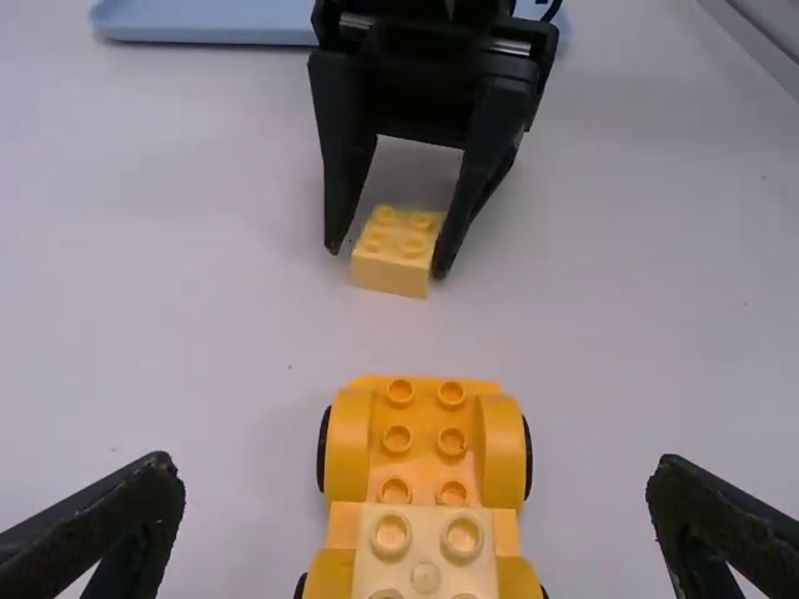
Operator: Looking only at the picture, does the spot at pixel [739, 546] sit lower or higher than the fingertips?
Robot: lower
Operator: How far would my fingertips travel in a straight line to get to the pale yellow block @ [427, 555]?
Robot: 27 mm
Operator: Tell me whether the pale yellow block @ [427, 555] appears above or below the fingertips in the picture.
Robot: below
